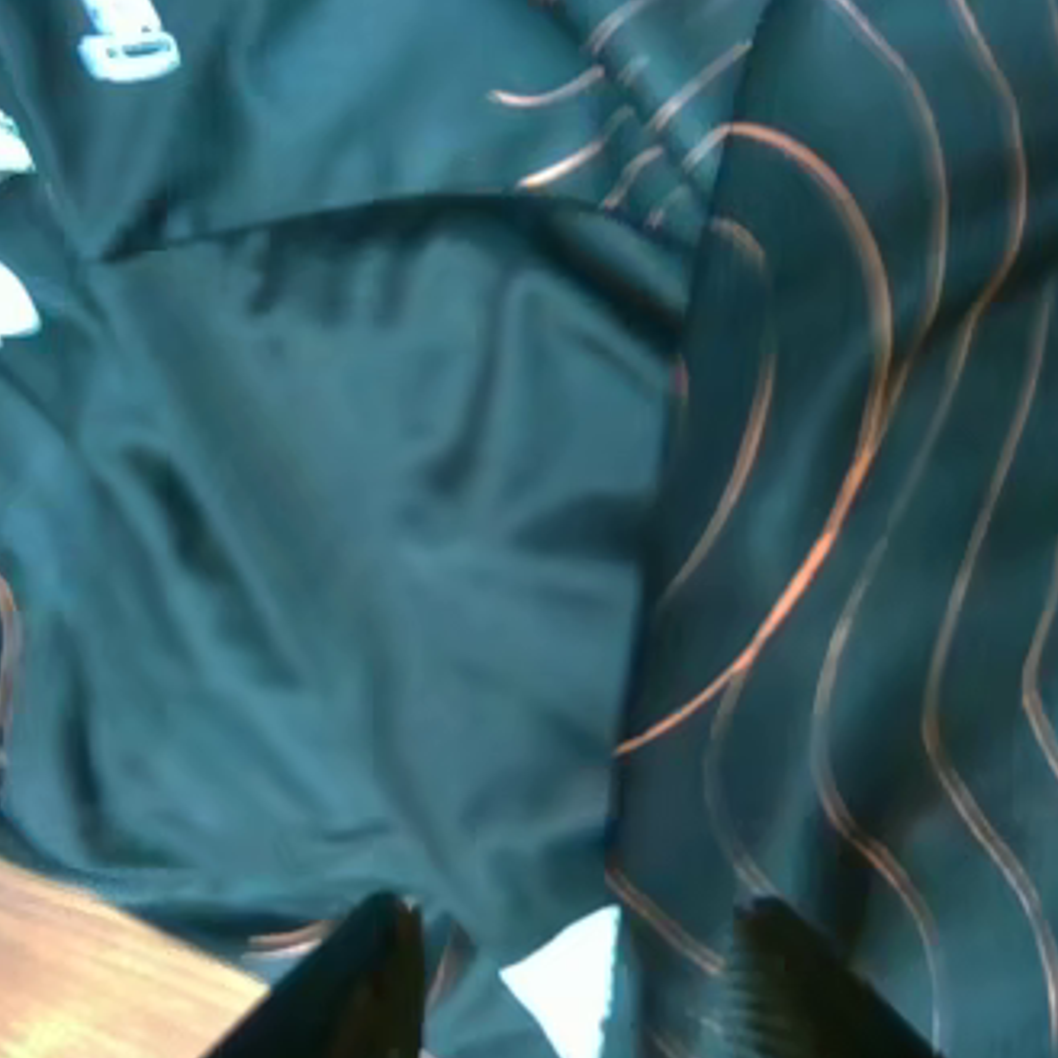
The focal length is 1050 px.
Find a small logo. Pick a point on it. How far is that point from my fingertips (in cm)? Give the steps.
Where the fingertips would meet: at (567, 951), depth ≈ 9.5 cm
Small logo: at (123, 53), depth ≈ 17.9 cm
Forward = object depth - fingertip depth = 17.9 - 9.5 = 8.4 cm
Right of the fingertips ≈ -7.7 cm
Down from the fingertips ≈ -12.4 cm
Distance = √(forward² + right² + down²) = √(8.4² + (-7.7)² + (-12.4)²) = 16.8 cm
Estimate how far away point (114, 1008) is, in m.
0.292
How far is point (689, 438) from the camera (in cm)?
16.6
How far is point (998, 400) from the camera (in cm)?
15.2
